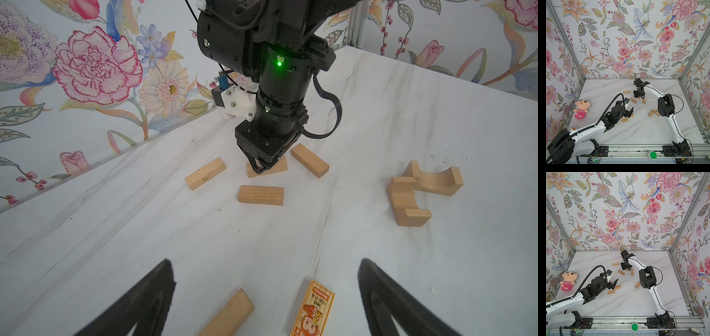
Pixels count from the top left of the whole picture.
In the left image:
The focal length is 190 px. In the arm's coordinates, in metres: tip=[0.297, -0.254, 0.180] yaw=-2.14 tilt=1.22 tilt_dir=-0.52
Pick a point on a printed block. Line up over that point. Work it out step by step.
Printed block: pixel (313, 308)
Spot straight below the gripper: (285, 317)
Error right in the image ≈ 0.031 m
Error up in the image ≈ 0.005 m
Image right, in the arm's axes = (cos(yaw), sin(yaw)) = (cos(-2.14), sin(-2.14)) = (-0.539, -0.842)
Image up, in the arm's axes = (-sin(yaw), cos(yaw)) = (0.842, -0.539)
Move = error right * image right + error up * image up = 0.031 * (-0.539, -0.842) + 0.005 * (0.842, -0.539) = (-0.012, -0.029) m
Target = tip + move = (0.297, -0.254) + (-0.012, -0.029) = (0.285, -0.283) m
Distance to move = sqrt((-0.012)^2 + (-0.029)^2) = 0.031 m
Lined up to begin with (within 0.02 m)? 0.031 >= 0.02, so no
